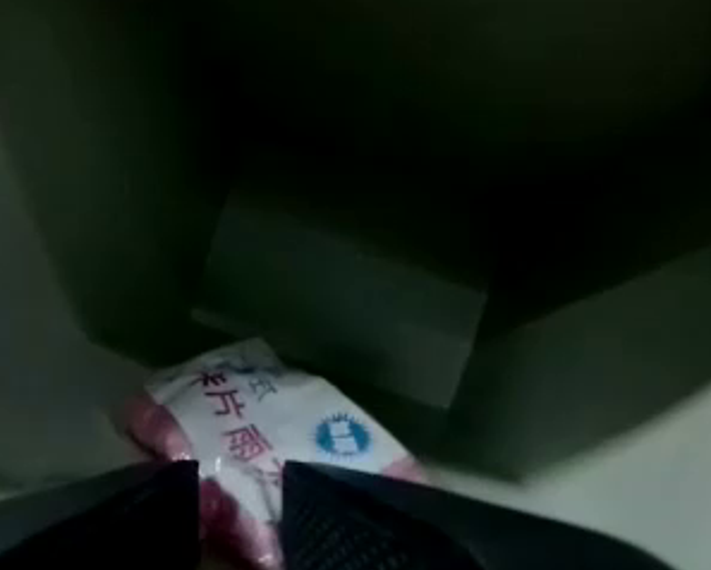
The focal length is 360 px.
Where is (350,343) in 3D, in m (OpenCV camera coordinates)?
(-0.004, 0.065, 0.405)

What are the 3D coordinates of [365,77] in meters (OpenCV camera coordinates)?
(0.012, -0.134, 0.224)

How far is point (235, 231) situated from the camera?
0.396m

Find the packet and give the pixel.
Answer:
(278, 425)

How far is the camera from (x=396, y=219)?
0.411m

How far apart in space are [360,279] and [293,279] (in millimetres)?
74

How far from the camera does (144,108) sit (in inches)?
7.23

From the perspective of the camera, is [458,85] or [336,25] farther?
[458,85]

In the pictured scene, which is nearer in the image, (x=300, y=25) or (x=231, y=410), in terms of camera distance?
(x=231, y=410)

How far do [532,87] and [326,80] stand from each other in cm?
13.1

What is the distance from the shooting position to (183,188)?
27.5 centimetres

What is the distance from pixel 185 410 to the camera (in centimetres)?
10.8

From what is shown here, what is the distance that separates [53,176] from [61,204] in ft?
0.055

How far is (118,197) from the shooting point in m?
0.185

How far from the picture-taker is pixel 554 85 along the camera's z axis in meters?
0.180

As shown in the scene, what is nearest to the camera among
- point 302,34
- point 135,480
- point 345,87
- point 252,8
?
point 135,480

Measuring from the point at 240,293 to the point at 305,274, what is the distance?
3.03 inches

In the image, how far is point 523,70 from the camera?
0.176 metres
